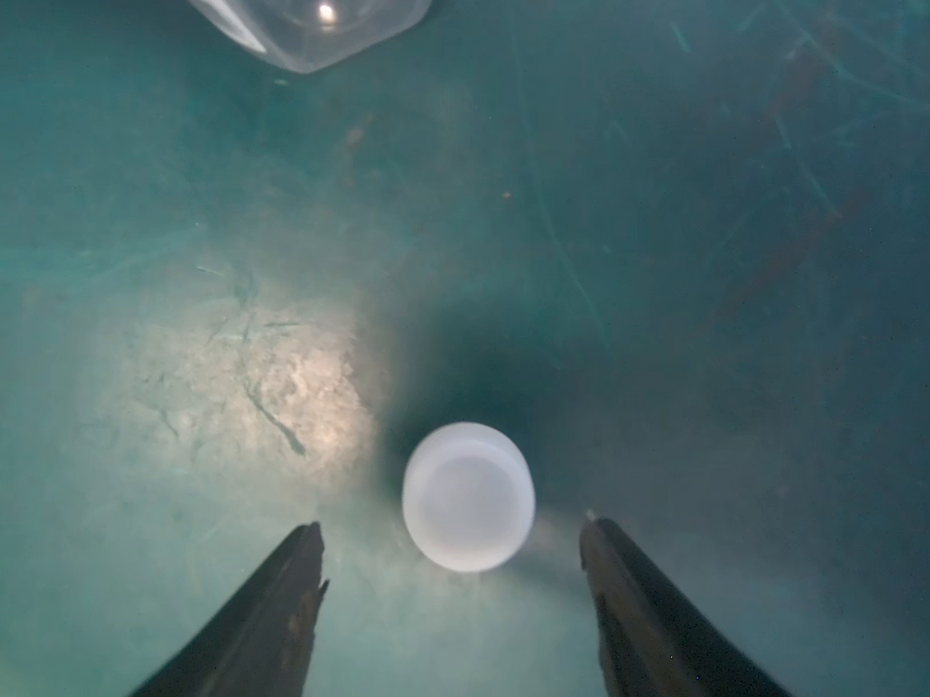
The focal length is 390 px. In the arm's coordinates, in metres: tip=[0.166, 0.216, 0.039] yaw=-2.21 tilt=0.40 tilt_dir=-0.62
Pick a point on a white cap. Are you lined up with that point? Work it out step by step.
White cap: at (466, 482)
Where the gripper would land: (448, 506)
Offset right in the image ≈ 0.005 m
Offset up in the image ≈ 0.007 m
Image right, in the arm's axes = (cos(yaw), sin(yaw)) = (cos(-2.21), sin(-2.21)) = (-0.597, -0.803)
Image up, in the arm's axes = (-sin(yaw), cos(yaw)) = (0.803, -0.597)
Move = offset right · image right + offset up · image up = 0.005 · (-0.597, -0.803) + 0.007 · (0.803, -0.597) = (0.003, -0.008) m
Goal = tip + move = (0.166, 0.216) + (0.003, -0.008) = (0.169, 0.208) m
Length of the move = √(0.003² + (-0.008)²) = 0.009 m
Lined up (within 0.02 m)? 0.009 < 0.02, so yes
